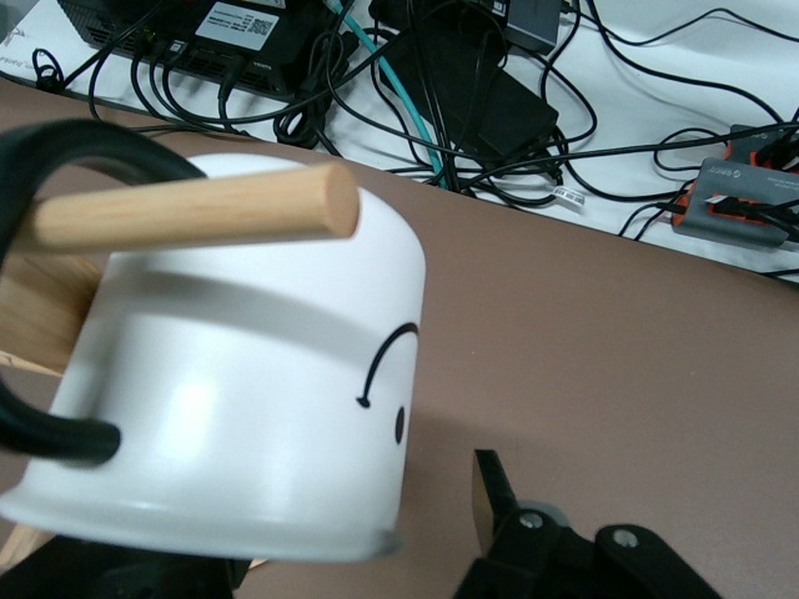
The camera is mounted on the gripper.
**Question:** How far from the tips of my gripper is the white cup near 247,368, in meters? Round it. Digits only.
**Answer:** 0.09

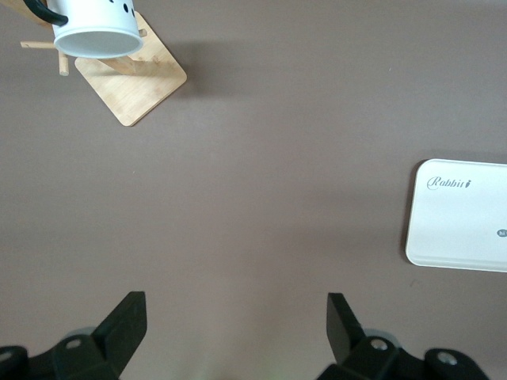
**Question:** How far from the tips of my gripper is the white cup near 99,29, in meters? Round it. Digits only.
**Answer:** 0.31

